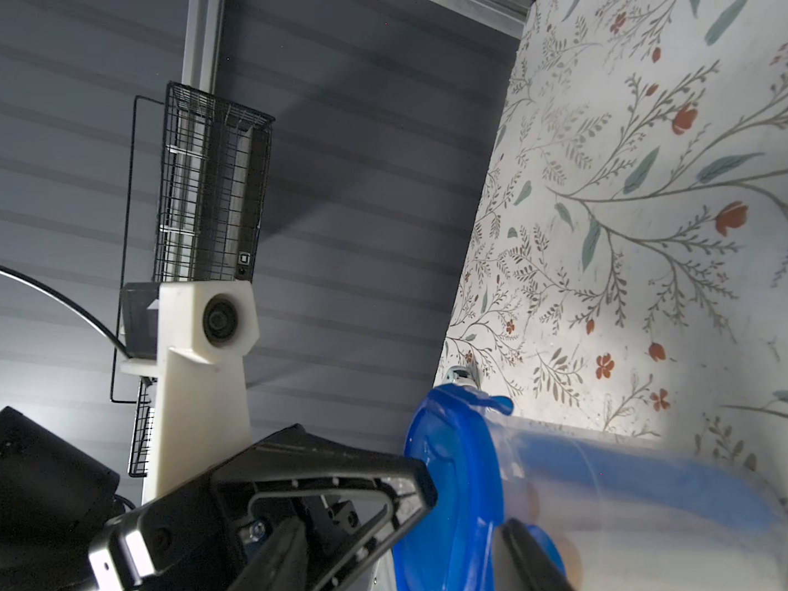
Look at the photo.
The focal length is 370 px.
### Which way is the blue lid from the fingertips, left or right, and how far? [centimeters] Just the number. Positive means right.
+1.3

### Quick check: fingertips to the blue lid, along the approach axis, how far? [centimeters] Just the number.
1.1

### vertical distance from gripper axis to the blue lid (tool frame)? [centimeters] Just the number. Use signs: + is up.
-3.6

